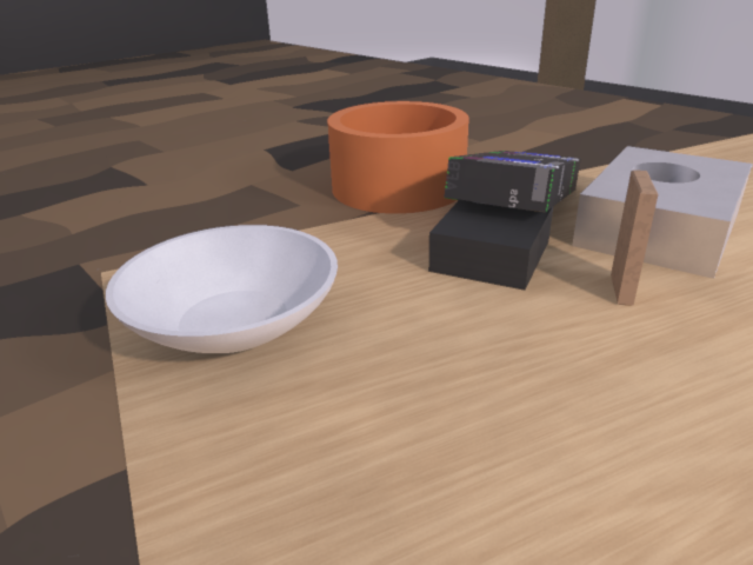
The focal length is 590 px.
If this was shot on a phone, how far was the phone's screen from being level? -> 60 degrees
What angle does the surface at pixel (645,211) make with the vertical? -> 0 degrees
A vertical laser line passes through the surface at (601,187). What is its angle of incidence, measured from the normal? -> 0 degrees
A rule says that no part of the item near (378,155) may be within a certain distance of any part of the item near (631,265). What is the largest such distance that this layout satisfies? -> 12 cm
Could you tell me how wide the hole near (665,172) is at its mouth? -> 3 cm
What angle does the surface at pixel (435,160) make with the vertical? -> 0 degrees
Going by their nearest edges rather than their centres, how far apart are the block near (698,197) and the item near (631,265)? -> 2 cm
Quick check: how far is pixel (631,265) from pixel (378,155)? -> 16 cm
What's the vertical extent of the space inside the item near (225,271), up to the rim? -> 2 cm
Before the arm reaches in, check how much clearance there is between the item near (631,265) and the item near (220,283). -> 13 cm
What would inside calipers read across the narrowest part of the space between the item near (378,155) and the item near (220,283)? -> 9 cm
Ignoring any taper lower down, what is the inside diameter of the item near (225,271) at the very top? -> 9 cm
